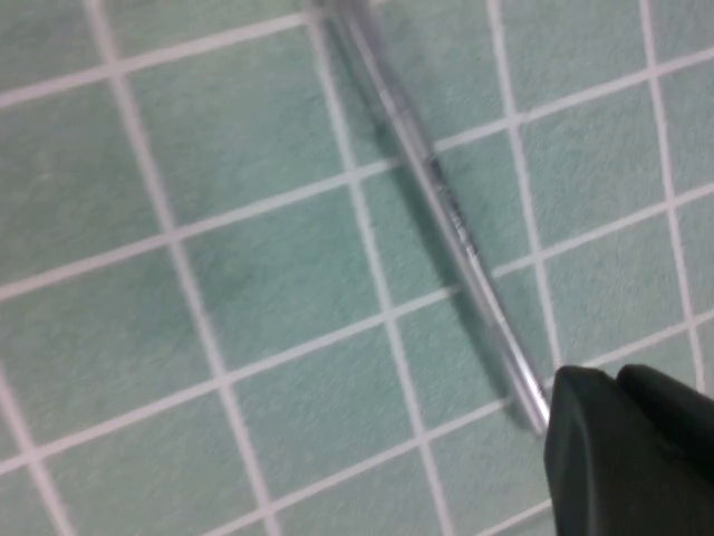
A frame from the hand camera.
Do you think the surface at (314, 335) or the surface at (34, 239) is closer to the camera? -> the surface at (34, 239)
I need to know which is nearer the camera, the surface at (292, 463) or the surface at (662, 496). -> the surface at (662, 496)
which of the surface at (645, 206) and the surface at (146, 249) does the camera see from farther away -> the surface at (645, 206)
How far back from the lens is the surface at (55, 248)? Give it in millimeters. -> about 151 mm
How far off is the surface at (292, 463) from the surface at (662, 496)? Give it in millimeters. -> about 118 mm
